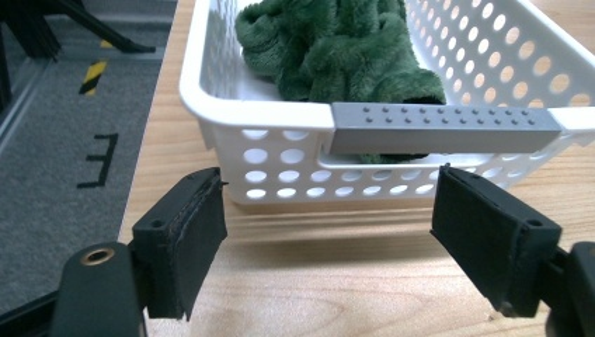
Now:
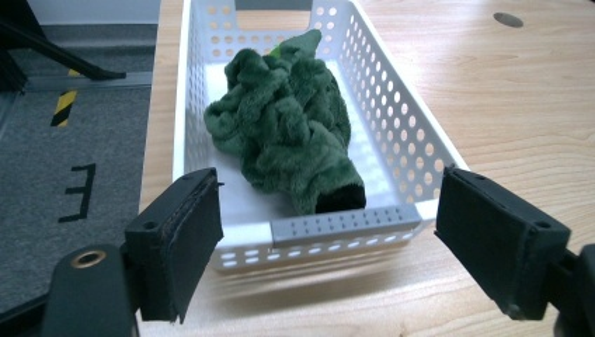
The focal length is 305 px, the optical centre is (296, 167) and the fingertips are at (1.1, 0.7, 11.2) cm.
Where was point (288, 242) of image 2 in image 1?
[357, 135]
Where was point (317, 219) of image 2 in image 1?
[404, 108]
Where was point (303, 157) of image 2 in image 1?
[374, 45]
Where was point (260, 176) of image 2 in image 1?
[304, 87]
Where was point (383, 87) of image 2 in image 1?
[464, 6]
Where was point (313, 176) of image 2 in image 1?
[384, 78]
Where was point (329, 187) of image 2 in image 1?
[405, 93]
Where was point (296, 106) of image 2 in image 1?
out of view
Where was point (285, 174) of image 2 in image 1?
[342, 77]
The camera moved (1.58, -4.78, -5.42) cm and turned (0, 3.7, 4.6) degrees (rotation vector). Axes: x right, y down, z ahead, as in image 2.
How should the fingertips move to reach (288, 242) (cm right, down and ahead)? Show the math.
Match in image 1: (357, 135)
Lens distortion: small
With the camera's turn undone = (357, 135) rotated by (0, -3.7, -4.6) degrees = (334, 131)
Shift in y = 131 - 242 = -111 px
Pixels from centre = 131 - 167 = -36 px
Depth = (focal length * move down - pixels from centre * move ahead) / shift = (305 * (-4.78) - (-36) * (-5.42)) / (-111) = (-1457.9 - 195.12) / (-111) = -1653.02 / (-111) = 14.9 cm
Right of the camera = (x - centre x) * depth / focal length = (288 - 296) * 14.9 / 305 = -0.4 cm
Down from the camera = (y - centre y) * depth / focal length = (242 - 167) * 14.9 / 305 = 3.7 cm
Offset = (right, down, depth) - fingertips = (-0.4, 3.7, 14.9) - (1.1, 0.7, 11.2) = (-1.5, 3.0, 3.7) cm
Between the fingers? no
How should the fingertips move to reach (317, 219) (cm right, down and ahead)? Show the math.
Match in image 1: (404, 108)
Lens distortion: small
With the camera's turn undone = (404, 108) rotated by (0, -3.7, -4.6) degrees = (377, 102)
Shift in y = 102 - 219 = -117 px
Pixels from centre = 102 - 167 = -65 px
Depth = (focal length * move down - pixels from centre * move ahead) / shift = (305 * (-4.78) - (-65) * (-5.42)) / (-117) = (-1457.9 - 352.3) / (-117) = -1810.2 / (-117) = 15.5 cm
Right of the camera = (x - centre x) * depth / focal length = (317 - 296) * 15.5 / 305 = 1.1 cm
Down from the camera = (y - centre y) * depth / focal length = (219 - 167) * 15.5 / 305 = 2.6 cm
Offset = (right, down, depth) - fingertips = (1.1, 2.6, 15.5) - (1.1, 0.7, 11.2) = (0.0, 1.9, 4.3) cm
Between the fingers? no
